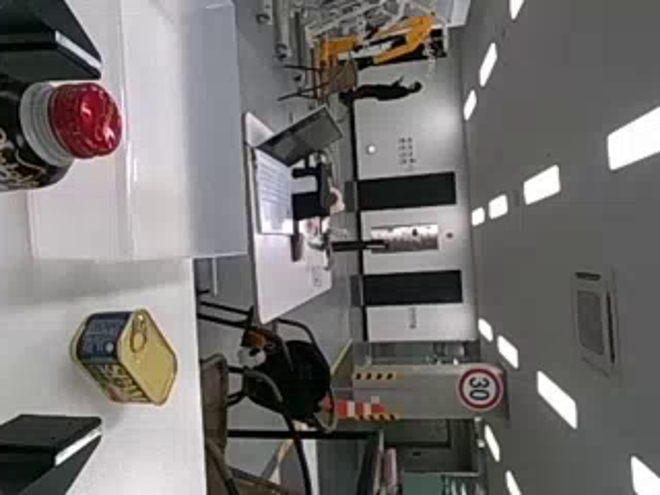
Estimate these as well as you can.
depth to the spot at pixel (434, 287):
721.8 centimeters
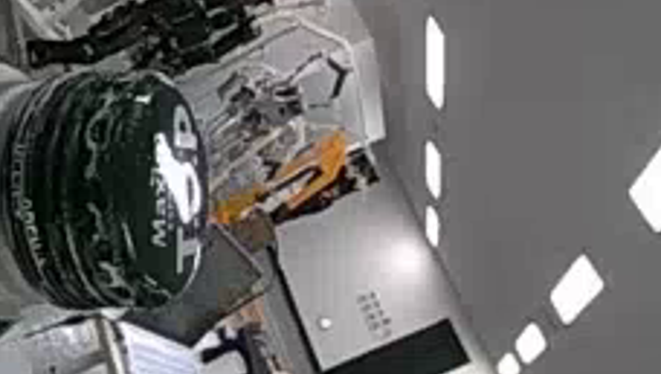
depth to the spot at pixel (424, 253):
789.9 centimeters
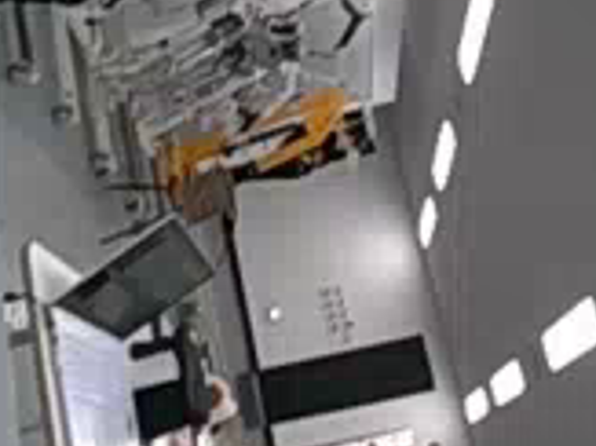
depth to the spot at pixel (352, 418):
629.4 centimeters
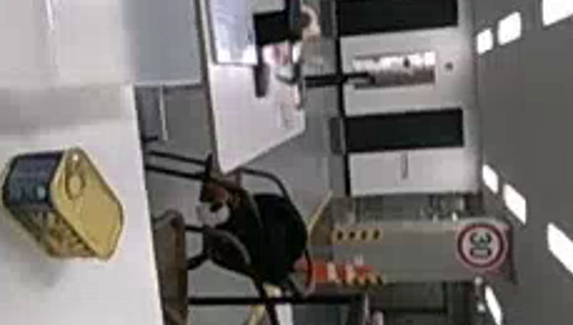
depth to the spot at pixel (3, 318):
39.7 centimeters
